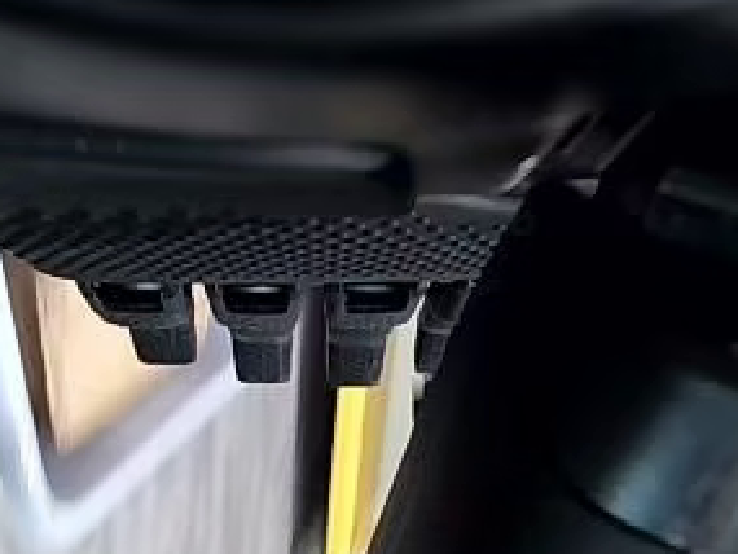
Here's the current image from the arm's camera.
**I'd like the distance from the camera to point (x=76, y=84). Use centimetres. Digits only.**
5.3

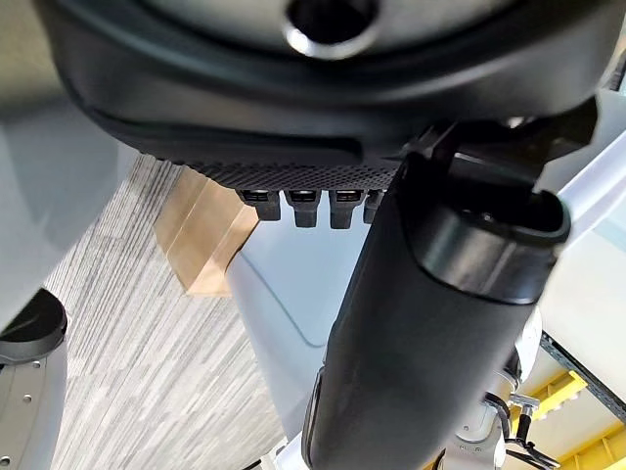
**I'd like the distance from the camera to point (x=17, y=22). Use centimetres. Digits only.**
6.2

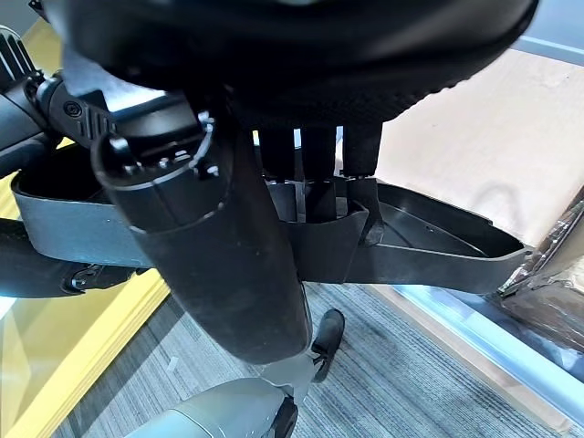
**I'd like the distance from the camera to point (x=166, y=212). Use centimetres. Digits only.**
6.1

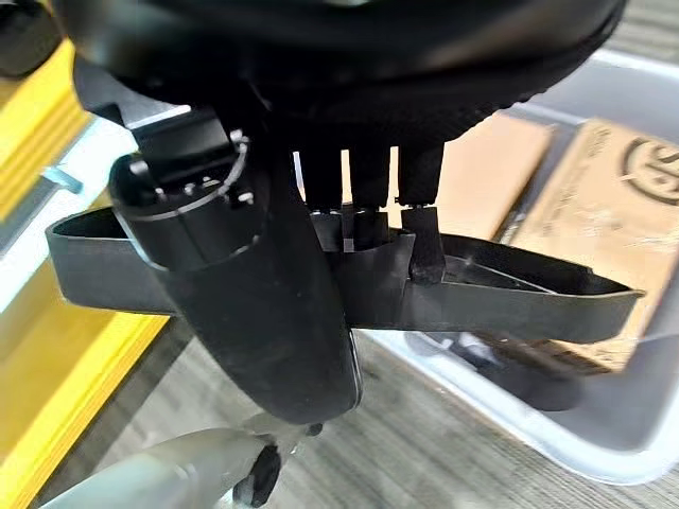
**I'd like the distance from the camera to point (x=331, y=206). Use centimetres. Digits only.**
13.3

